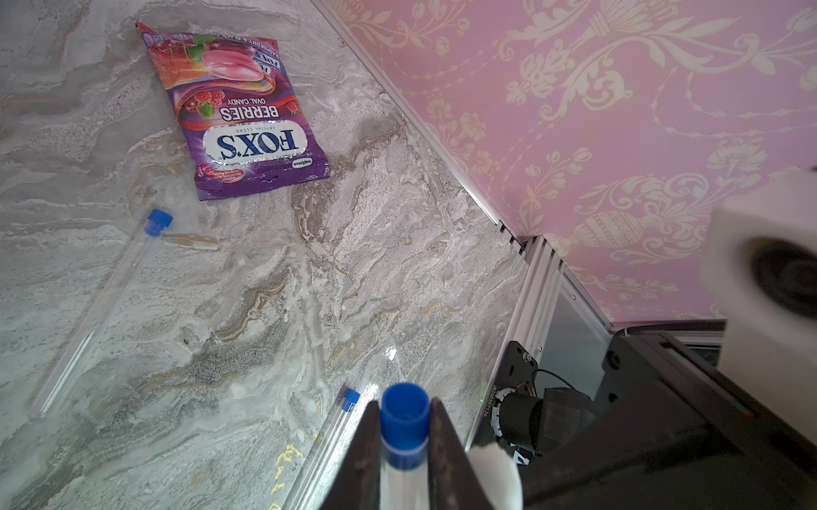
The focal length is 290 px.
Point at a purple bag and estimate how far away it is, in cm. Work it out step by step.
Location: (253, 147)
Opposite edges: (178, 119), (288, 80)
Size in the image = √((288 - 178)² + (119 - 80)²) = 117 px
Real size ≈ 11.6 cm
Depth = focal length · real size / size in the image = 290 · 11.6 / 117 = 28.8 cm
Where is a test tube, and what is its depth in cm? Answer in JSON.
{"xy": [95, 314], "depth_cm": 22.8}
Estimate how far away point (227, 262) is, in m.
0.28
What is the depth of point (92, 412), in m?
0.22
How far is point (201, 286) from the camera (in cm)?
26.8
